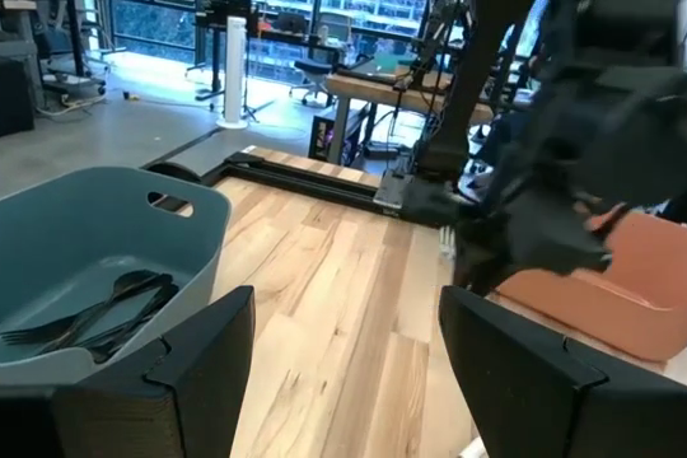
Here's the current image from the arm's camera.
- would 10 centimetres of forward travel leave the gripper short of the rounded teal plastic bin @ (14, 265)
Answer yes or no.
= Yes.
- State the lateral offset of the rounded teal plastic bin with respect to the gripper tips. Give it in cm.
= left 29.1
